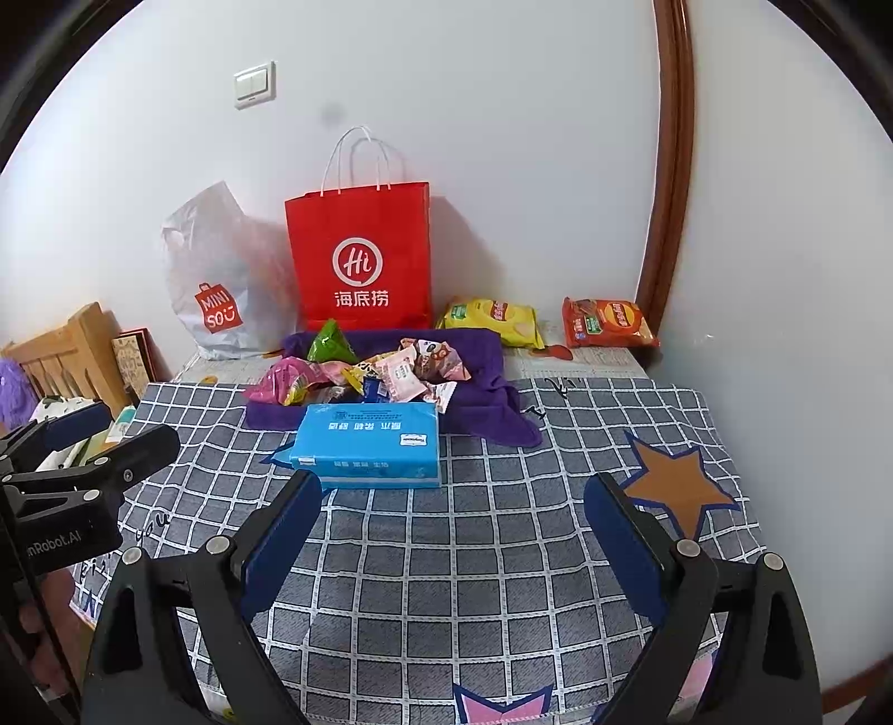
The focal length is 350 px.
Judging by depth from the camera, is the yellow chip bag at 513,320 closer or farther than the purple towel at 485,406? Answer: farther
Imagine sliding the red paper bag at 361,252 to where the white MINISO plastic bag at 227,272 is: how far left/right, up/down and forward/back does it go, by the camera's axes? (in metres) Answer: left by 0.224m; down by 0.026m; back by 0.049m
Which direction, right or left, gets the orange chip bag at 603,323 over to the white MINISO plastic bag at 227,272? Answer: left
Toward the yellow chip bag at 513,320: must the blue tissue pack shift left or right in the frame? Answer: right
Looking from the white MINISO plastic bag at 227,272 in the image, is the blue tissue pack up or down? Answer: down
